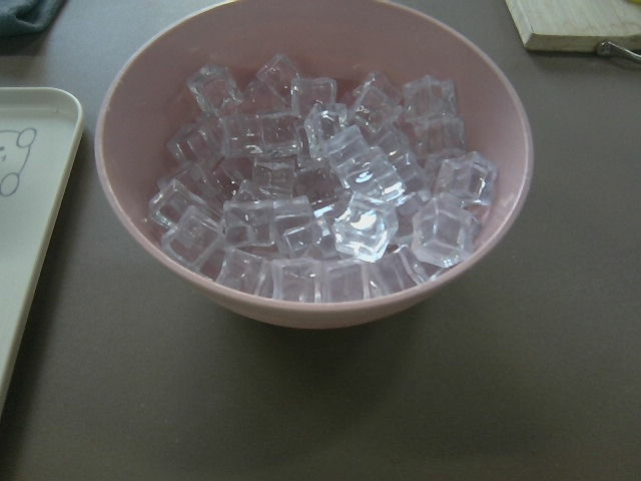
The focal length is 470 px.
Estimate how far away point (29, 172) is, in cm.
30.0
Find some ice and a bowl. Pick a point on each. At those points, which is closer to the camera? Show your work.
Ice: at (446, 227), depth ≈ 19.5 cm
Bowl: at (342, 40), depth ≈ 25.1 cm
Compare the depths: 19.5 < 25.1
Closer: ice
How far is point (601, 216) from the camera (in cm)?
29.1
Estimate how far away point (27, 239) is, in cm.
27.1
